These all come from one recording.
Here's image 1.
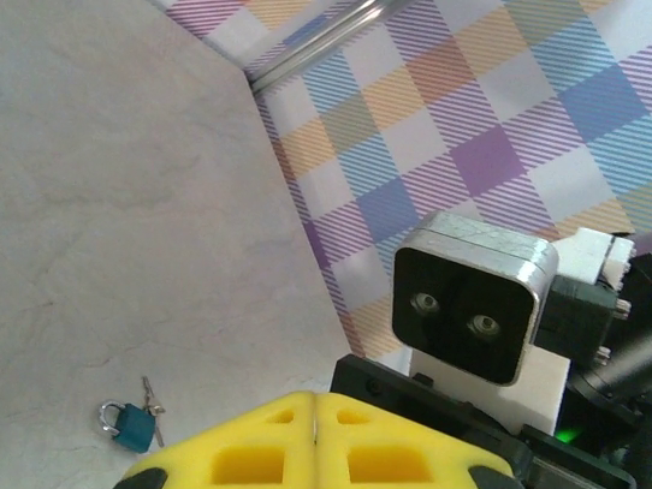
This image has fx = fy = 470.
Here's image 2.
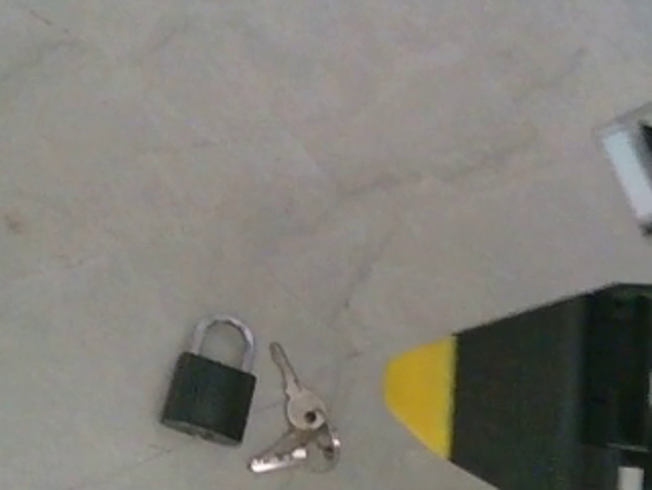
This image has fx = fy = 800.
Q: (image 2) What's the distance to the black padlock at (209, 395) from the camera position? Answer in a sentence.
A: The black padlock at (209, 395) sits about 30.0 centimetres away.
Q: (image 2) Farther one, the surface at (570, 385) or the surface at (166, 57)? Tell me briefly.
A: The surface at (166, 57).
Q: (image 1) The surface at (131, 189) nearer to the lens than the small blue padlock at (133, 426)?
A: No
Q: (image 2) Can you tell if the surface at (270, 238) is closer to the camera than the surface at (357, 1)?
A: Yes
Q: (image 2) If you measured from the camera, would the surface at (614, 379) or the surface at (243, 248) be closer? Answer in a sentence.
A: That would be the surface at (614, 379).
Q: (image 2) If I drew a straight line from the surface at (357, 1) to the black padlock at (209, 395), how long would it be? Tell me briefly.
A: About 24.9 centimetres, straight-line.
